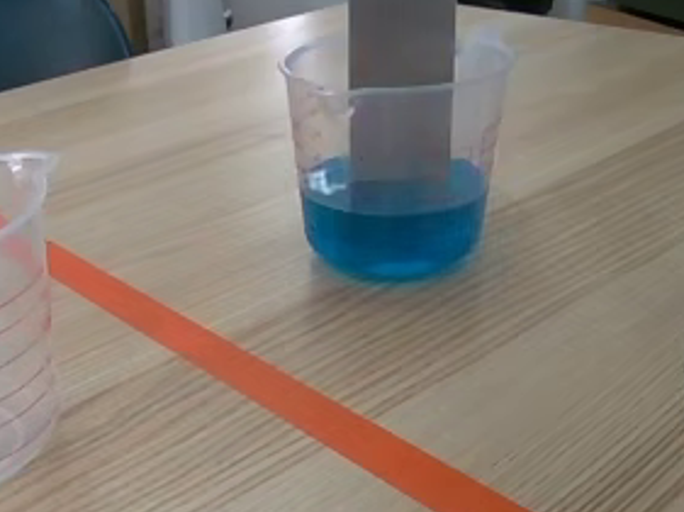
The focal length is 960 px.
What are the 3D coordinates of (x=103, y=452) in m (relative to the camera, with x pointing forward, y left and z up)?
(0.298, 0.077, -0.063)

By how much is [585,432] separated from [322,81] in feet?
0.61

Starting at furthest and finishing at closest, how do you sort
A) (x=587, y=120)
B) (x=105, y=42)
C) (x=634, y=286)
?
(x=105, y=42) > (x=587, y=120) > (x=634, y=286)

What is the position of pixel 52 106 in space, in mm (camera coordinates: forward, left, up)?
(658, 202, 105)

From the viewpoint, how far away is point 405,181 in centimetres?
38.4

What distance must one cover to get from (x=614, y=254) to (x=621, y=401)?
0.11 metres

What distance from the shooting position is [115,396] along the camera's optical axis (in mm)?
329

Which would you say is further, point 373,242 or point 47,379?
point 373,242

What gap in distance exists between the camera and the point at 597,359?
35.1cm

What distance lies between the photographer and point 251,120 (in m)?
0.62

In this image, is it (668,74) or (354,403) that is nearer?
(354,403)

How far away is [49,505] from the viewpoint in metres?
0.27

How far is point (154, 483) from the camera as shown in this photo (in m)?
0.28

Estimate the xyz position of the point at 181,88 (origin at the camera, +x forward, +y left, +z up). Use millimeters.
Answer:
(688, 116, 119)

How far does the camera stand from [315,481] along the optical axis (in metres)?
0.29

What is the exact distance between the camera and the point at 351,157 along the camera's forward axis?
386 millimetres

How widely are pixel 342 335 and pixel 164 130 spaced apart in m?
0.28

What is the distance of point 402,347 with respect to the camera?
358 millimetres

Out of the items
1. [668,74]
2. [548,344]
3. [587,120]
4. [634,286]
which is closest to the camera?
[548,344]

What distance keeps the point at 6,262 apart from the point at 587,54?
557mm

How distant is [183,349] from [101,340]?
0.04m

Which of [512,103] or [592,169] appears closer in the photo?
[592,169]

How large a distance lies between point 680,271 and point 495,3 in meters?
1.63
